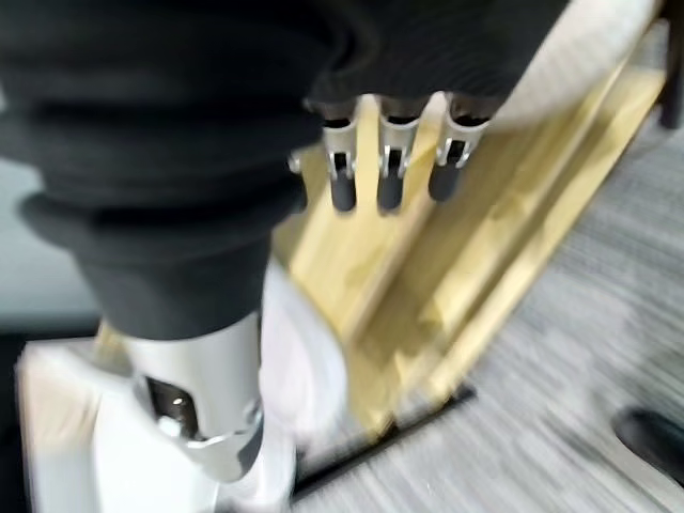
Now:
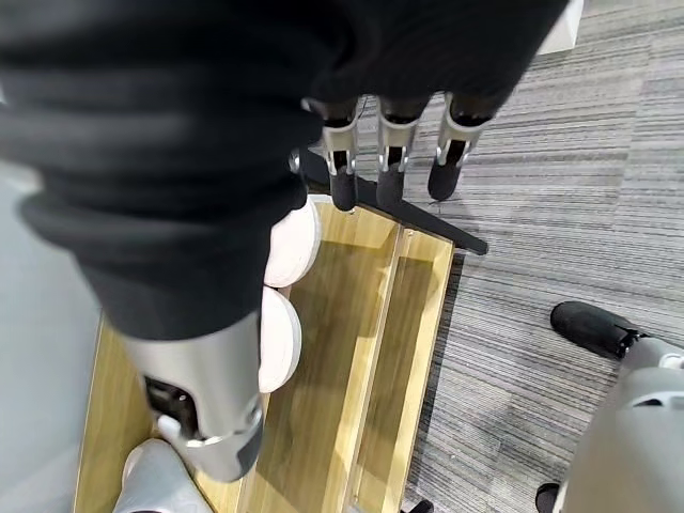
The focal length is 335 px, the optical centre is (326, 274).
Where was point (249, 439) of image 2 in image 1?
on the gripper
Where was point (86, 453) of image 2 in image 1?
hidden
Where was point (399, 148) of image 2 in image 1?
on the gripper
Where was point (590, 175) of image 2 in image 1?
out of view
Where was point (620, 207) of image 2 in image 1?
out of view
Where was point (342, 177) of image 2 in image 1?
on the gripper
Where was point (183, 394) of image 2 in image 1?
on the gripper
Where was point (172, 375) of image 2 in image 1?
on the gripper
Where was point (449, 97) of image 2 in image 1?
on the gripper
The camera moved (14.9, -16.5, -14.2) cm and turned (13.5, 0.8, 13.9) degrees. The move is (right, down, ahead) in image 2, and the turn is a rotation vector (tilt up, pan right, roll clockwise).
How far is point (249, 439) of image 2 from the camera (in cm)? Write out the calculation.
Same point in image 1: it moves with the camera, so can't triangulate
Estimated depth: about 7.4 cm
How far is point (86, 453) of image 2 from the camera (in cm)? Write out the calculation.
Same point in image 1: hidden, so can't triangulate
Estimated depth: about 39.6 cm
